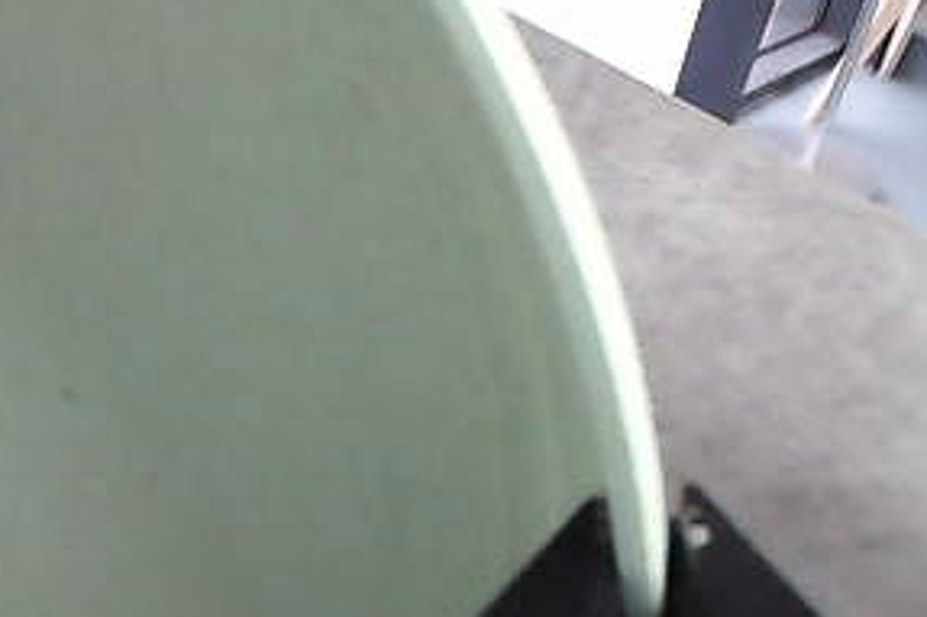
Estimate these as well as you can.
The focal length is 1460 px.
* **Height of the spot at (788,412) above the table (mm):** 0
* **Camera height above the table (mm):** 362
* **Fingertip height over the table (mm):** 277
